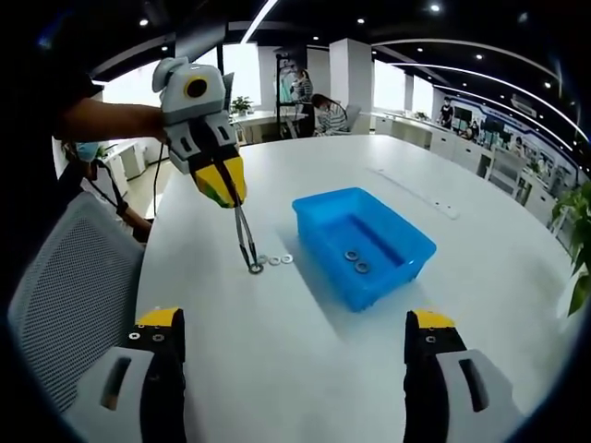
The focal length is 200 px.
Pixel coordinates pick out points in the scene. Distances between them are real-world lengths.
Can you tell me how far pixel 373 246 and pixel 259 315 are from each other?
0.179 m

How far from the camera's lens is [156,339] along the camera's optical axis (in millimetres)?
62

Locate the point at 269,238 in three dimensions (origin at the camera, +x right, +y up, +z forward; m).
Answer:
(-0.041, -0.019, 0.290)

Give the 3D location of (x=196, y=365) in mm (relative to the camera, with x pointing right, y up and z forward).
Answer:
(-97, -136, 134)

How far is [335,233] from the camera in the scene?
0.951 ft

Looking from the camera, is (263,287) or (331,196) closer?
(263,287)

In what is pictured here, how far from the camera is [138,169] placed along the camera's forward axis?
2917 mm

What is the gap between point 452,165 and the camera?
2.157 feet

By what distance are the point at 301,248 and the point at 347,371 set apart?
0.566ft

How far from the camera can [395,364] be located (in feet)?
0.437

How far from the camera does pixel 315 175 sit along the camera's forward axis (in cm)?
48.0

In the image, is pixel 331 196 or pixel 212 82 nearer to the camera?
pixel 212 82

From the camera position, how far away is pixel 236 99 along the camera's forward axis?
8.765 feet

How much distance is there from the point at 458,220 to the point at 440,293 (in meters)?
0.232

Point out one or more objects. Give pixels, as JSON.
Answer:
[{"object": "tweezers", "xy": [243, 234]}, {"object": "grey mesh chair", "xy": [66, 304]}]

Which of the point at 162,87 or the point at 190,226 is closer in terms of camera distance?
the point at 162,87

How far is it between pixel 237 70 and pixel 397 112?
4339 mm

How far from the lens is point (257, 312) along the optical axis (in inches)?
7.52
